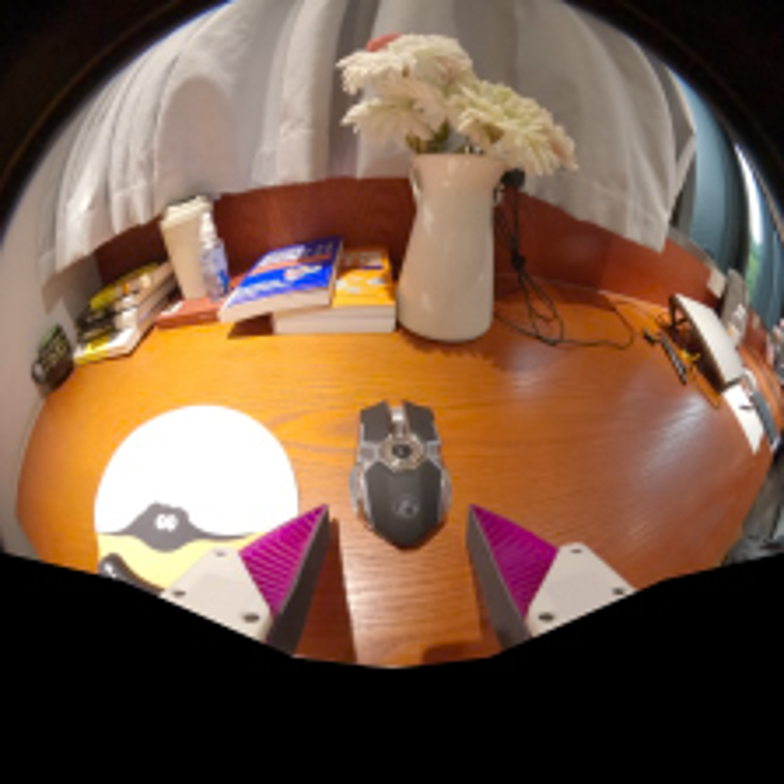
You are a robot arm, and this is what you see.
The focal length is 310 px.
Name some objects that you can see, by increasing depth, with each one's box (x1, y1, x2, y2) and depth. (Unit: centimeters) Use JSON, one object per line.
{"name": "black computer mouse", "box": [350, 402, 452, 550], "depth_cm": 18.9}
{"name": "round white mouse pad", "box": [94, 406, 298, 550], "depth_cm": 21.4}
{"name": "white paper cup", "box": [161, 196, 214, 298], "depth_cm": 30.6}
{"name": "white ceramic vase", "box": [399, 154, 504, 343], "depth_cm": 31.8}
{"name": "clear plastic bottle", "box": [200, 214, 231, 301], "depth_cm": 33.7}
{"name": "blue book", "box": [217, 238, 343, 322], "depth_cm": 36.3}
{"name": "orange book", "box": [273, 245, 396, 332], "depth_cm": 38.5}

